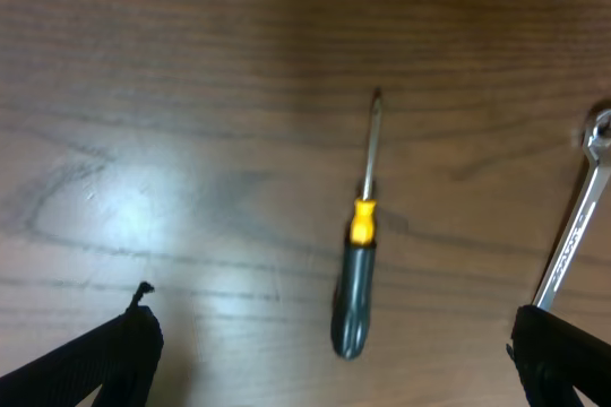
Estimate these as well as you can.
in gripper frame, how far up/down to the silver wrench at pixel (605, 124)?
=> Up 27 mm
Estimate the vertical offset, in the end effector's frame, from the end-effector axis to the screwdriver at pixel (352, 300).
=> Down 62 mm
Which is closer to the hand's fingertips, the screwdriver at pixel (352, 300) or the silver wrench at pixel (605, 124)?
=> The screwdriver
